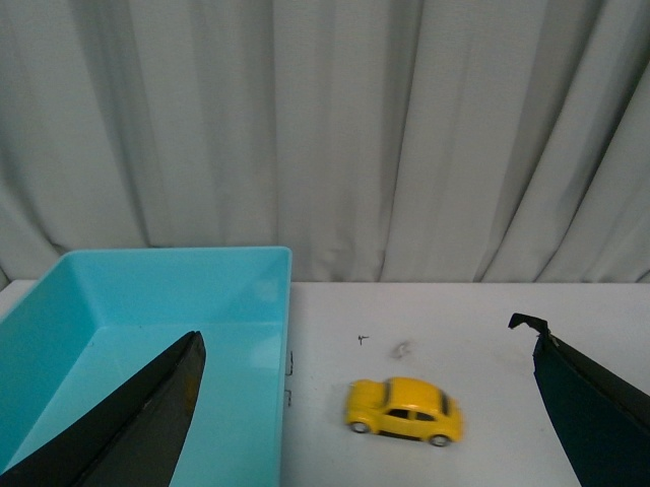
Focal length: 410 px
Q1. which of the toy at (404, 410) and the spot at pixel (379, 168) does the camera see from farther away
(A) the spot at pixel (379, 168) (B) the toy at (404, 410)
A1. A

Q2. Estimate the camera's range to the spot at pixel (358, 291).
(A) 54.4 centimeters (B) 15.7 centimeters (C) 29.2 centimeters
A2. A

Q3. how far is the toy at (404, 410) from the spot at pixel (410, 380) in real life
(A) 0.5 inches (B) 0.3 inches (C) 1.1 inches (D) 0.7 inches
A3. C

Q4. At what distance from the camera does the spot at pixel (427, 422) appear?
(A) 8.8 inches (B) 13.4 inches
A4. B

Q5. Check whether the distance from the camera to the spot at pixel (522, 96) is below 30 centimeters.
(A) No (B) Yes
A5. A

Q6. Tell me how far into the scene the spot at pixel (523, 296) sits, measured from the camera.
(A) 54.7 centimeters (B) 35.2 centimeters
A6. A

